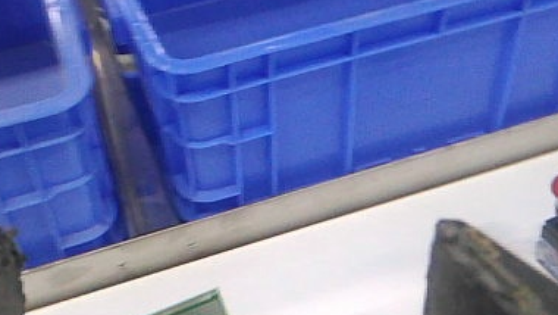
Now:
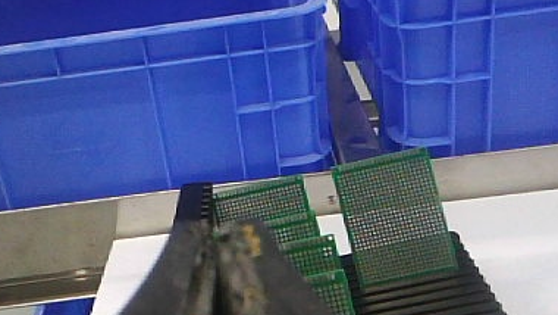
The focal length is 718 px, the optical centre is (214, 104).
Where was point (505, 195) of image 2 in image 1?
[293, 231]
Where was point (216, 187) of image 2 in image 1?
out of view
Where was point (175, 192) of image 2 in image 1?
out of view
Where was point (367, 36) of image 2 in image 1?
[141, 67]
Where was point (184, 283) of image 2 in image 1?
on the gripper
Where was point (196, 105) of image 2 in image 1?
out of view
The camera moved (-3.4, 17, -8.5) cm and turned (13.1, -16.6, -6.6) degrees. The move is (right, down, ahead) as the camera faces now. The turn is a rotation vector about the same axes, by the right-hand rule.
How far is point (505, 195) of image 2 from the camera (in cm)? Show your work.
In image 1: (293, 231)
Lens distortion: small
Corrected for the turn = (293, 231) rotated by (-13.1, 16.6, 6.6) degrees = (504, 453)
Disparity in y = 453 − 195 = 258 px
Pixels from centre = 453 − 104 = 349 px
Depth = (focal length × move down − pixels from centre × move ahead) ÷ disparity = (718 × 17 − 349 × (-8.5)) ÷ 258 = (12206 − (-2966.5)) ÷ 258 = 15172.5 ÷ 258 = 58.8 cm
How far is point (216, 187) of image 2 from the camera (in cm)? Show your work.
In image 1: out of view, so can't triangulate
Depth by eye ≈ 59.7 cm
